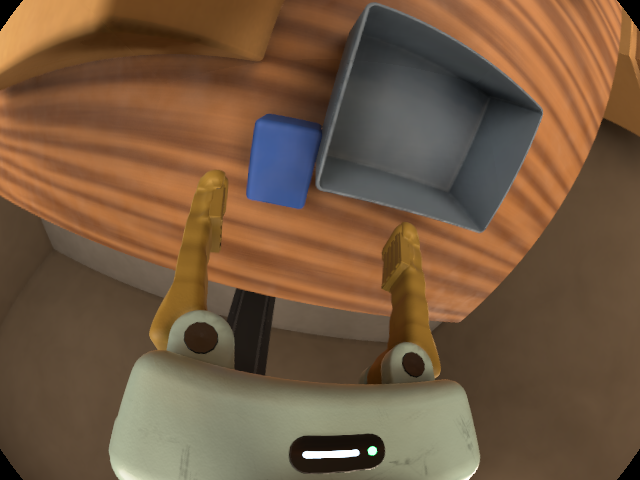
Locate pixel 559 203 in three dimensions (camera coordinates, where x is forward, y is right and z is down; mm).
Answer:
(237, 410, -62)

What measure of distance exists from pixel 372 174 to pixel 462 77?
0.459 feet

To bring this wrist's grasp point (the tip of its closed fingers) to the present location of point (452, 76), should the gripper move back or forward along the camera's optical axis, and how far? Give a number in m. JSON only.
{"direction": "forward", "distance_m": 0.021}

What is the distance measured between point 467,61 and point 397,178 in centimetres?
13.3

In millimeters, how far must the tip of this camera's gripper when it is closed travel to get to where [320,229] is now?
137

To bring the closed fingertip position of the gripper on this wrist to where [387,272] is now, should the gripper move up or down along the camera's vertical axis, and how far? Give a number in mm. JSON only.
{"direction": "down", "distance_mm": 32}

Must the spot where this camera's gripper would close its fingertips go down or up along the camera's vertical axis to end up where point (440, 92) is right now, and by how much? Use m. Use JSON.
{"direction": "up", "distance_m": 0.127}

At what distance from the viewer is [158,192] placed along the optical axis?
0.233 metres

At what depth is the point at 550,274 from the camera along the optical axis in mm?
902

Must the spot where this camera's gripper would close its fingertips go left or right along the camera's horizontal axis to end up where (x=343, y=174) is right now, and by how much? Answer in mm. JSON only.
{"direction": "right", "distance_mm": 24}

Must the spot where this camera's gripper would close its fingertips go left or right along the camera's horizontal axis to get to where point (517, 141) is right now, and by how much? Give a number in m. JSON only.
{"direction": "right", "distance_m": 0.175}

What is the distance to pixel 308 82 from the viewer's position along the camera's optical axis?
171mm

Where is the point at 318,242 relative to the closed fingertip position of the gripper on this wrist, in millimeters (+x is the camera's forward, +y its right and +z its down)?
(149, 3, 18)

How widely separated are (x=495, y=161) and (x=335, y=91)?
0.517 feet

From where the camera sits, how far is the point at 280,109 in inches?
7.35

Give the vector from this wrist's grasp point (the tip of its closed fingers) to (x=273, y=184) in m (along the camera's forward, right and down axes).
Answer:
(0.055, -0.035, -0.033)

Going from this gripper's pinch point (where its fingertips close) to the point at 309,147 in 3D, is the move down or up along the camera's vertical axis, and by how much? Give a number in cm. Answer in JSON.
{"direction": "up", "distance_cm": 5.8}

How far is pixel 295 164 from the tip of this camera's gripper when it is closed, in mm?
66

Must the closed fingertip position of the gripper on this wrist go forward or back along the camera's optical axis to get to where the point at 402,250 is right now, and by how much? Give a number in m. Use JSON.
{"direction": "back", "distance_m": 0.019}

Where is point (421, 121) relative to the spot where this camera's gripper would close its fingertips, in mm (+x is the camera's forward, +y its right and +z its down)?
(53, 103, -100)
